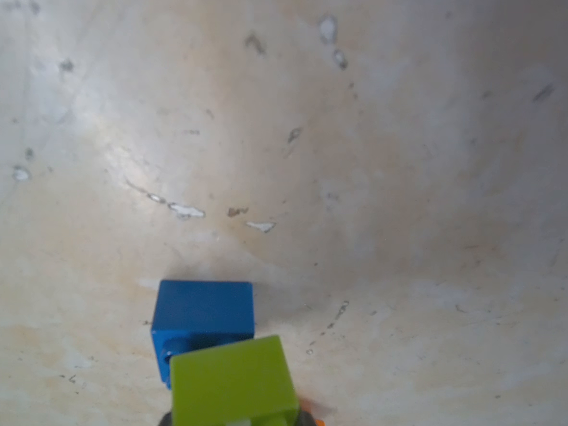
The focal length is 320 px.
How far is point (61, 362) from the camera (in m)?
0.144
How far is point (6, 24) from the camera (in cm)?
6.3
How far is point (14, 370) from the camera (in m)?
0.147
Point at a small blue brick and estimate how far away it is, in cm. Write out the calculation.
Pixel: (203, 316)
Edge pixels: (151, 333), (253, 333)
Size in the image = 253 - 151 = 102 px
Physical size ~ 3.1 cm
Distance from the camera = focal length * physical size / size in the image = 320 * 3.1 / 102 = 9.7 cm
